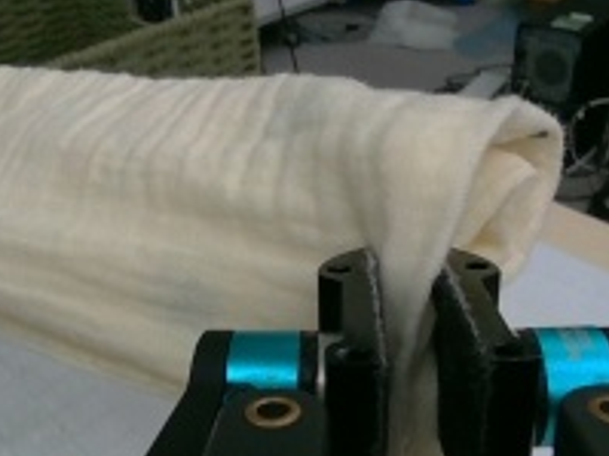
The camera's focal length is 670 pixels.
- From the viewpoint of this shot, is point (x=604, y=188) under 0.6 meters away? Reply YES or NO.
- NO
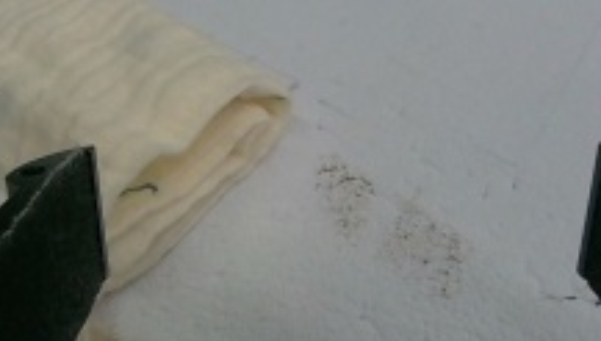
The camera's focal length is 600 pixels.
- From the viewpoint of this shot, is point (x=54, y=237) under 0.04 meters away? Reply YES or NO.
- NO
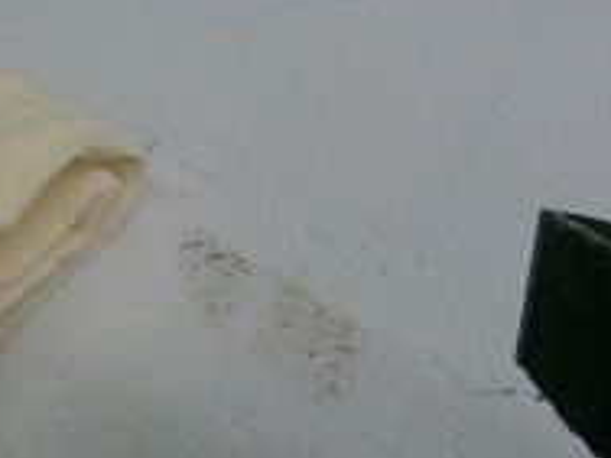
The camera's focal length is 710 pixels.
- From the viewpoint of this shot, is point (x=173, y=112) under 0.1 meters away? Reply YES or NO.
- NO
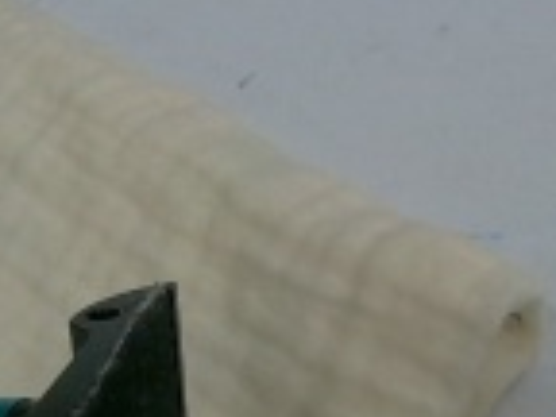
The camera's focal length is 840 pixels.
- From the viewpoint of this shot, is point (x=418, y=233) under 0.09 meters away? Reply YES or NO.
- NO
